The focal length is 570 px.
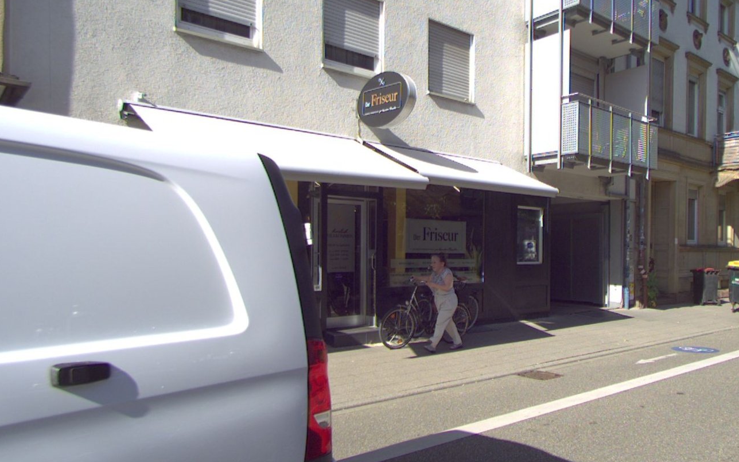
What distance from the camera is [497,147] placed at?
11.5 meters

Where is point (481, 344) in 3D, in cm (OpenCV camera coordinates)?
(185, 177, 906)

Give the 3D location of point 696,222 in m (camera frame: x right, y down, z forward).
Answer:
(10.51, -0.26, 17.51)

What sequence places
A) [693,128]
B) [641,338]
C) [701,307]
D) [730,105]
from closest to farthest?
1. [641,338]
2. [701,307]
3. [693,128]
4. [730,105]

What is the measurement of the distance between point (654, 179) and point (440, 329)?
11098mm

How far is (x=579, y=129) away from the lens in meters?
10.9

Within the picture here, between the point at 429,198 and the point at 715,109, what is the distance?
11.6m

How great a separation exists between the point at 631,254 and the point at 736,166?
233 inches

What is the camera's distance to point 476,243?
36.9 feet

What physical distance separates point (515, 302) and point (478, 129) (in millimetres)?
3512

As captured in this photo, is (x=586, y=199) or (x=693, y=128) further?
(x=693, y=128)

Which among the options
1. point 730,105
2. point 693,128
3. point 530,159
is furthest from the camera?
point 730,105

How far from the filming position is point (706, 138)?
17167mm

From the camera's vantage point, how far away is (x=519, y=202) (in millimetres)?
11826

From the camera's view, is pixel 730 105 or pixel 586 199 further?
pixel 730 105

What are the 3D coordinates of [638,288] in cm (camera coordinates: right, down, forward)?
(727, 148, 1472)

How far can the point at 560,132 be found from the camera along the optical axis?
36.7 ft

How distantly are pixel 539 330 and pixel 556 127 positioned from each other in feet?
13.1

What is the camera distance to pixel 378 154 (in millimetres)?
8222

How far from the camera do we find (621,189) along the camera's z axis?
14300mm

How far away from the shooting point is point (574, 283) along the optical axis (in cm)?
1549

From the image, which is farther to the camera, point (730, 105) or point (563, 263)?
point (730, 105)

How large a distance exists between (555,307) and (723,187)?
9119 mm
